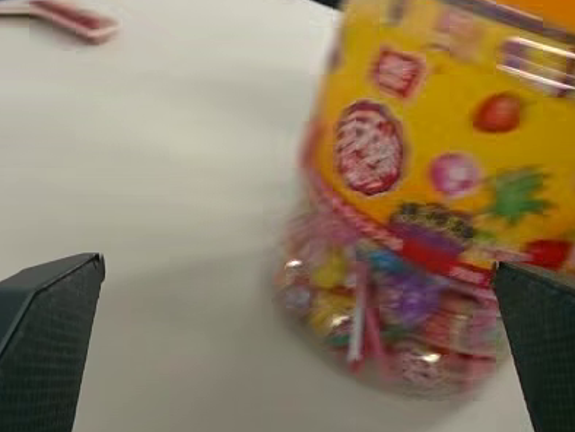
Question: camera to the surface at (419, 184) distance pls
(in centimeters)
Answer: Approx. 21 cm.

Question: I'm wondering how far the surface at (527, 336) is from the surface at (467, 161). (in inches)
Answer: Approx. 4 in.

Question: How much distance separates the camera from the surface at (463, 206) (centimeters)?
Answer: Approx. 20 cm.

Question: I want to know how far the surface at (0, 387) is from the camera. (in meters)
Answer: Approx. 0.06 m.

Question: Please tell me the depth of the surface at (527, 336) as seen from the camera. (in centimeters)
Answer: Approx. 9 cm.

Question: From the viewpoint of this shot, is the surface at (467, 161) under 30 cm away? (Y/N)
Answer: Y.

